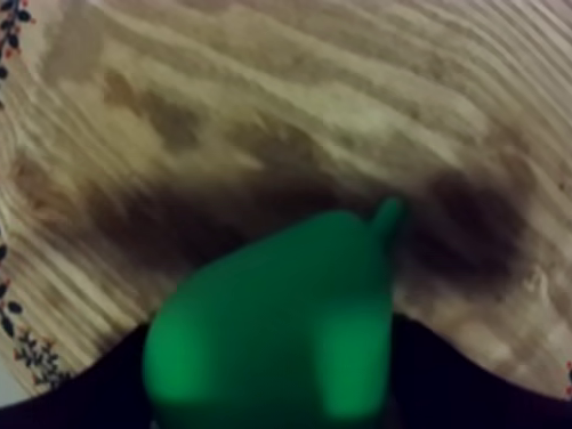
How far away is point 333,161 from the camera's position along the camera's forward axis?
15.1 cm

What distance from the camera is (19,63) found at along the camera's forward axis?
15.7 cm

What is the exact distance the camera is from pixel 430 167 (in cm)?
14.8

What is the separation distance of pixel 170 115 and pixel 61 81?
0.052 m

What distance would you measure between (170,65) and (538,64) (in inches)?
5.41

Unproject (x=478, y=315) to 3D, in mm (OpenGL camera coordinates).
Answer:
(73, -38, -152)

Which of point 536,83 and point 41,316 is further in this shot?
point 41,316

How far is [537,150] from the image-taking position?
142 millimetres

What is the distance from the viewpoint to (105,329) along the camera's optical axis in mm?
167

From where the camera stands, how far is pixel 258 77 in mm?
151

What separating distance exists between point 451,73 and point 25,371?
22.3cm

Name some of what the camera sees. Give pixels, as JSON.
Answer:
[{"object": "green pear", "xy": [271, 325]}]

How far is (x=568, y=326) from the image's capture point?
14.8cm

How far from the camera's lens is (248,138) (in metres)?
0.154

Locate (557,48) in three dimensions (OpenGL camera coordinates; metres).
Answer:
(0.103, 0.063, -0.135)

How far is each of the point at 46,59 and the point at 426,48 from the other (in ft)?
0.491
